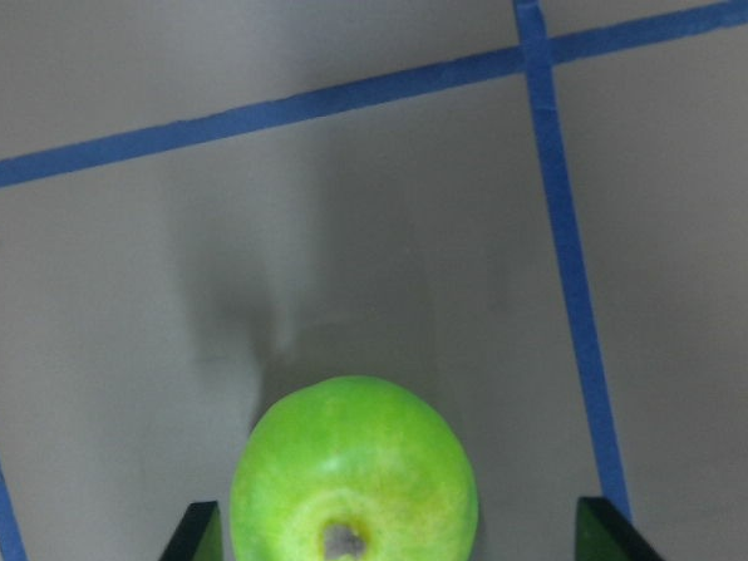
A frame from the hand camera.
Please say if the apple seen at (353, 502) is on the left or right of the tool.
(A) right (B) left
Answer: (B) left
